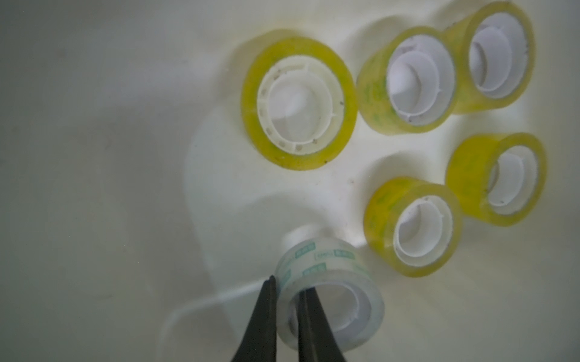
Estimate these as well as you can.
Q: The yellow roll located at (414,224) — depth? A rough figure will do.
A: 5 inches
Q: Before I pick it up, is the yellow roll located at (414,224) wider than 0.98 inches? (Y/N)
A: Y
